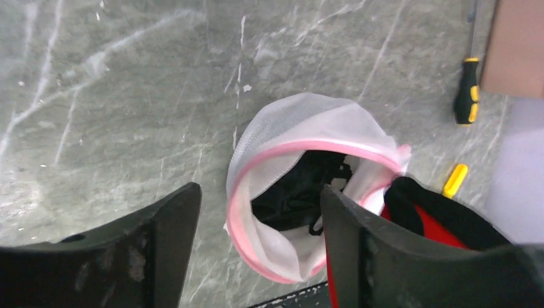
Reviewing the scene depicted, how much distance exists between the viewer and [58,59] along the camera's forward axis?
0.188 meters

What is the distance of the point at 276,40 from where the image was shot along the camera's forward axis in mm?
265

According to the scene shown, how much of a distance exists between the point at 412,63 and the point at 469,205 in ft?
1.224

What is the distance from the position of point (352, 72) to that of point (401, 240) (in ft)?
0.918

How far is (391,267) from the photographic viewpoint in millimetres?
61

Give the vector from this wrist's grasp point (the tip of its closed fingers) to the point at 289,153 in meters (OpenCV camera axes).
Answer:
(0.018, -0.019, 0.031)

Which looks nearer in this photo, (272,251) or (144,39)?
(144,39)

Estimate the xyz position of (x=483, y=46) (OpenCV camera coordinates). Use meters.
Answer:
(0.344, -0.177, 0.444)

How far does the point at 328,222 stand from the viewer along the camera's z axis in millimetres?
125

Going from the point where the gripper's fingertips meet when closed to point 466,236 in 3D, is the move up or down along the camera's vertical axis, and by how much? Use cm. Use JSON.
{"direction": "down", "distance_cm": 2.4}

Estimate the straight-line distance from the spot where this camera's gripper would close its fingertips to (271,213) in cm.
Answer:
12.4

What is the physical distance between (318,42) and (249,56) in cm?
8.1

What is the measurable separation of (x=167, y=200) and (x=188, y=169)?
0.145m

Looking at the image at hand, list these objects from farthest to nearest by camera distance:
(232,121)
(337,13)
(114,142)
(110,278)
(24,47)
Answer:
(337,13)
(232,121)
(114,142)
(24,47)
(110,278)

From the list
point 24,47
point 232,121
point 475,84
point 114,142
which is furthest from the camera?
point 475,84

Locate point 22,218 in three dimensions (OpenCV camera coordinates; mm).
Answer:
(-182, 46, 200)

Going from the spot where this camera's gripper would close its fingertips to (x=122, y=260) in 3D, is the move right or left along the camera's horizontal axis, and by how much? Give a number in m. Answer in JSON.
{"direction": "left", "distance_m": 0.032}

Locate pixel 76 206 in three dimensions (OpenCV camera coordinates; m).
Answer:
(-0.154, 0.040, 0.215)

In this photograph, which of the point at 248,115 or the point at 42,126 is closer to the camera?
the point at 42,126

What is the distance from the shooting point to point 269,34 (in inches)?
10.21

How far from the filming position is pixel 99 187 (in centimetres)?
22.1

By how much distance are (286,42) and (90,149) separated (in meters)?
0.197

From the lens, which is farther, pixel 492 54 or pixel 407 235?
pixel 492 54

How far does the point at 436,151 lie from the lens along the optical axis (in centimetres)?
45.2

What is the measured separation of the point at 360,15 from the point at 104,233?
0.325 m

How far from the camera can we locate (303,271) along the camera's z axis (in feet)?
0.852

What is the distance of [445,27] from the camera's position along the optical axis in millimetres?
385
